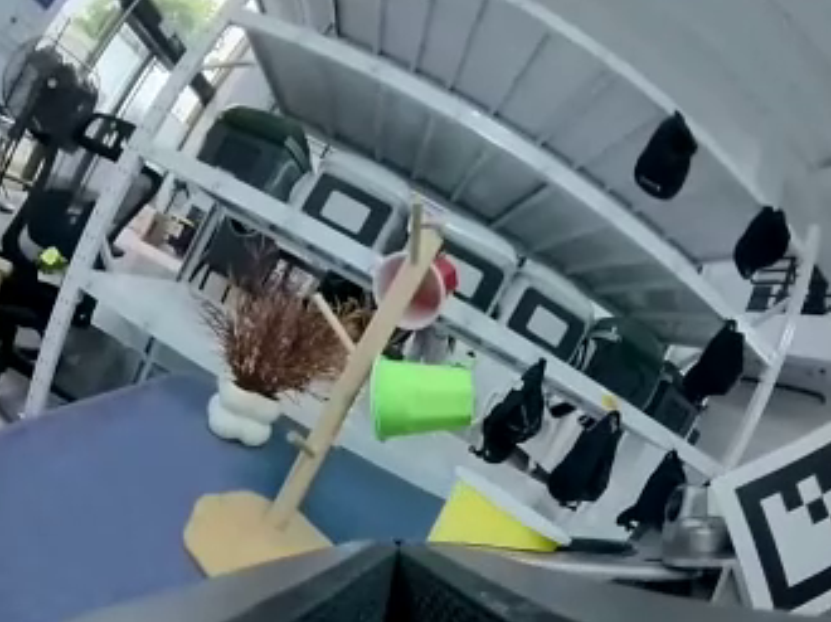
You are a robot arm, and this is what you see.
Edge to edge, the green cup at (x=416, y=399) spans 5.4 cm.
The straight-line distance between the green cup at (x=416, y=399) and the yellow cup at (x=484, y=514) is 13.0 cm.
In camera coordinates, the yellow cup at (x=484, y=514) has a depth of 17.1 cm.
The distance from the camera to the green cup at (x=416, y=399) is 29.1 cm.
